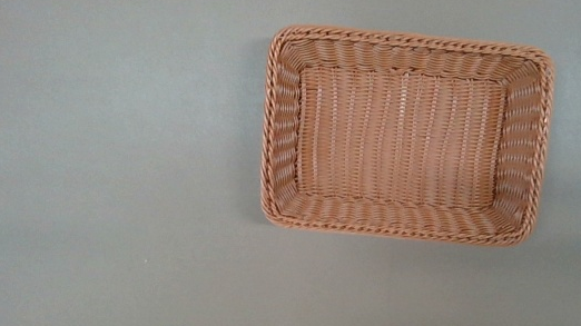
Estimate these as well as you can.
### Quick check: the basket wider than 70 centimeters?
no

